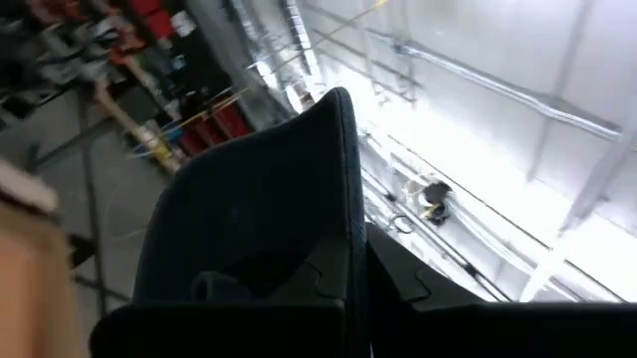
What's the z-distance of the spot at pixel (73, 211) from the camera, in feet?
8

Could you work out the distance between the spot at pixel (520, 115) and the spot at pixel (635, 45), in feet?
3

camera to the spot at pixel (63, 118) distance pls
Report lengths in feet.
10

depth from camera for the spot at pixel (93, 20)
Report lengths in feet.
6

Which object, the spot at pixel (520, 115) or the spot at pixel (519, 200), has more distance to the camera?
spot at pixel (519, 200)

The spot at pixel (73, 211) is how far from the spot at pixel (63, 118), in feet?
4

